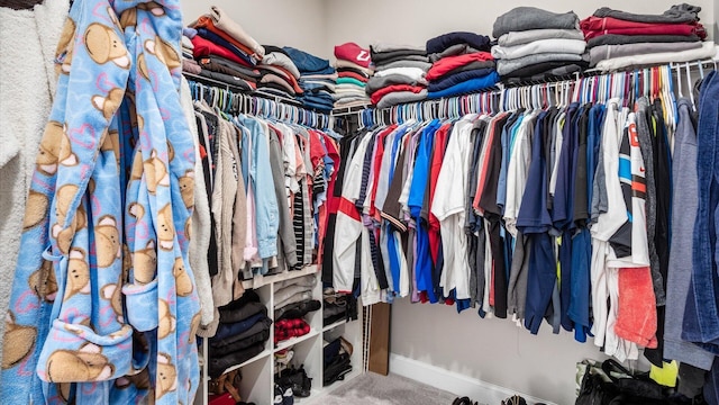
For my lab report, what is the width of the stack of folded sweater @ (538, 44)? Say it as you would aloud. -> thirty-one centimetres
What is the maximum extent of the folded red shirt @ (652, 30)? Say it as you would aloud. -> thirty-six centimetres
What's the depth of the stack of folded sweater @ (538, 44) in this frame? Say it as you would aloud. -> one hundred sixty-four centimetres
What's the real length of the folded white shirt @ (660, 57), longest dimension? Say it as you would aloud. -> thirty-six centimetres
